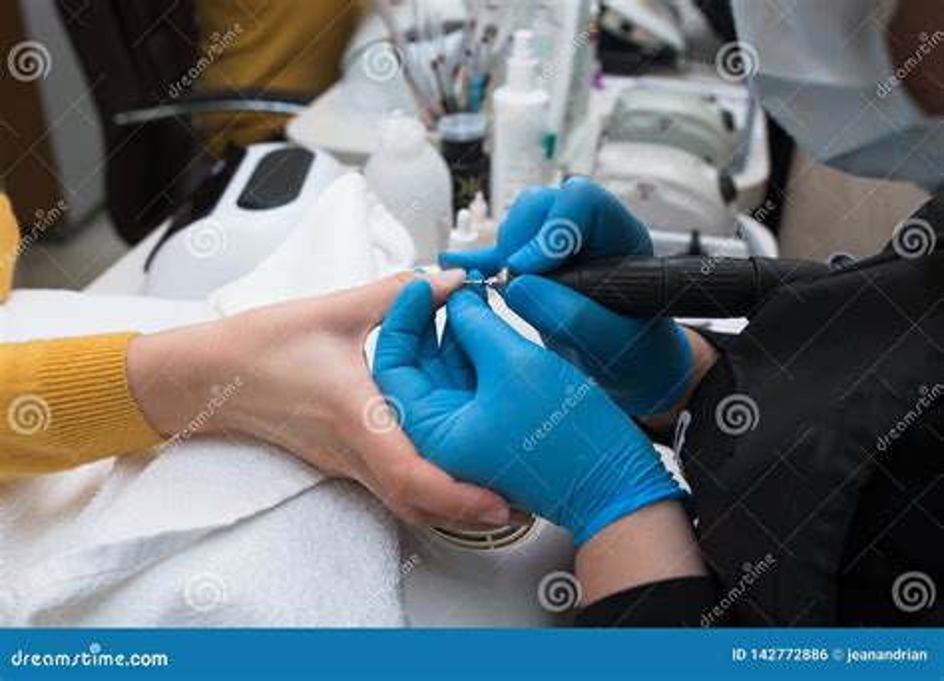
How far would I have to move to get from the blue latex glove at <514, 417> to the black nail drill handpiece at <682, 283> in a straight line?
0.096 m
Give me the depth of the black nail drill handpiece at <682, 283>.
0.539 m
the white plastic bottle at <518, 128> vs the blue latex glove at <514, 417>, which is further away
the white plastic bottle
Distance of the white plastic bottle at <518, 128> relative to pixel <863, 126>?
0.311 m
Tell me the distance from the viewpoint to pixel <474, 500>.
0.533 m
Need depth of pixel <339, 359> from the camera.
0.576 m
